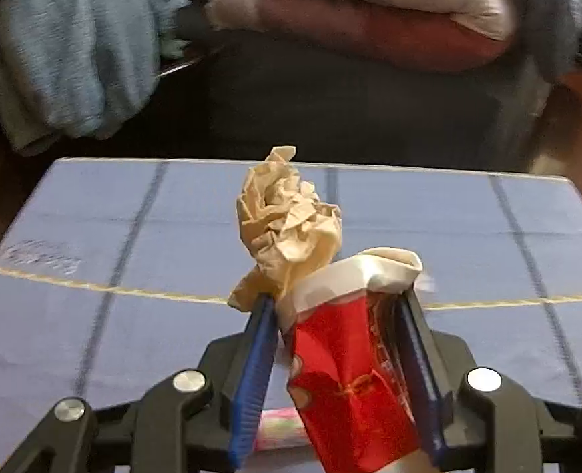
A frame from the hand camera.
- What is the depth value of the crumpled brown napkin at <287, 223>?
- Looks like 127 mm.
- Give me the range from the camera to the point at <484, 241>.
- 318 mm from the camera.
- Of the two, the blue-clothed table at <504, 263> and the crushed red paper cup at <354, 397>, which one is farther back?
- The blue-clothed table is more distant.
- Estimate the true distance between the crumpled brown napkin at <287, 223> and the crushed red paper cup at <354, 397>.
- I'd say 58 mm.
